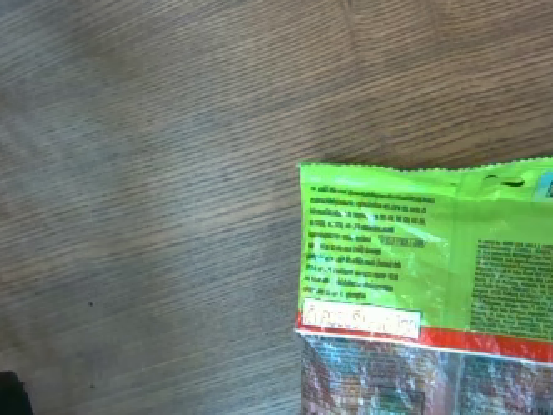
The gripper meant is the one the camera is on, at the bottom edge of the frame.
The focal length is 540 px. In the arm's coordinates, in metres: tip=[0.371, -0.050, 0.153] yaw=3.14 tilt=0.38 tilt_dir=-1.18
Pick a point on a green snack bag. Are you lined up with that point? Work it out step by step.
Green snack bag: at (465, 260)
Going straight down, the gripper lands at: (351, 258)
Error right in the picture ≈ 0.046 m
Error up in the picture ≈ 0.001 m
Picture right, in the arm's axes = (cos(yaw), sin(yaw)) = (cos(3.14), sin(3.14)) = (-1.000, 0.002)
Picture up, in the arm's axes = (-sin(yaw), cos(yaw)) = (-0.002, -1.000)
Move = error right × picture right + error up × picture up = 0.046 × (-1.000, 0.002) + 0.001 × (-0.002, -1.000) = (-0.046, -0.001) m
Target = tip + move = (0.371, -0.050) + (-0.046, -0.001) = (0.325, -0.051) m
Length of the move = √((-0.046)² + (-0.001)²) = 0.046 m
Lined up (within 0.02 m)? 0.046 ≥ 0.02, so no
